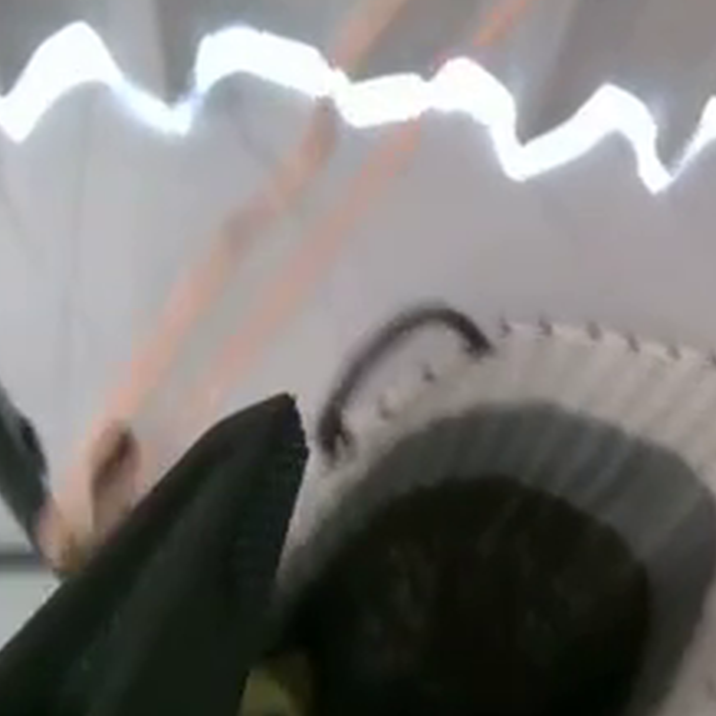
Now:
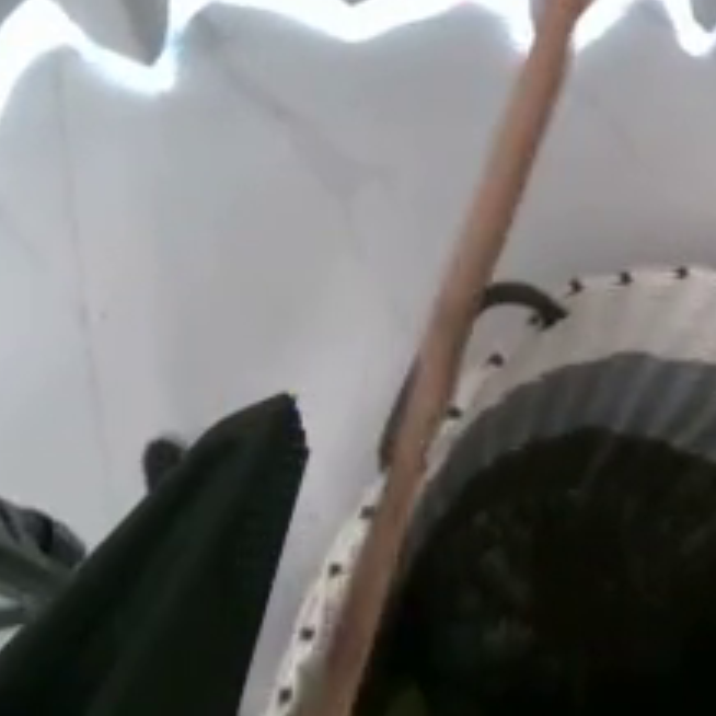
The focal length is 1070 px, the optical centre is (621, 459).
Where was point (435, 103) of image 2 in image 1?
[417, 185]
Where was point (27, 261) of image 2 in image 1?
[26, 254]
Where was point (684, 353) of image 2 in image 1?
[592, 409]
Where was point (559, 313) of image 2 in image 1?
[489, 349]
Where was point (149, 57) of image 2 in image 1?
[172, 99]
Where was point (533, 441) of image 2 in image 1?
[451, 477]
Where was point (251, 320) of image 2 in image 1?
[217, 340]
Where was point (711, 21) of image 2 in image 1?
[670, 162]
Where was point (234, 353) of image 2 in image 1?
[198, 369]
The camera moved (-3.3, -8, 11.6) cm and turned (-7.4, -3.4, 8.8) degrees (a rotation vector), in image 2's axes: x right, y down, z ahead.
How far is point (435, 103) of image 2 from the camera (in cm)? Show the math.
In image 1: (417, 185)
Lens distortion: small
Corrected for the turn = (417, 185) rotated by (7.4, 3.4, -8.8) degrees = (424, 68)
Shift in y = 68 - 103 = -35 px
Pixels from centre = 68 - 459 = -391 px
Depth = (focal length · move down - pixels from centre · move ahead) / shift = (1070 · (-8) - (-391) · 11.6) / (-35) = (-8560 - (-4535.6)) / (-35) = -4024.4 / (-35) = 115.0 cm
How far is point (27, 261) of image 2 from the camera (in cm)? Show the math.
In image 1: (26, 254)
Lens distortion: small
Corrected for the turn = (26, 254) rotated by (7.4, 3.4, -8.8) degrees = (57, 206)
Shift in y = 206 - 261 = -55 px
Pixels from centre = 206 - 459 = -253 px
Depth = (focal length · move down - pixels from centre · move ahead) / shift = (1070 · (-8) - (-253) · 11.6) / (-55) = (-8560 - (-2934.8)) / (-55) = -5625.2 / (-55) = 102.3 cm
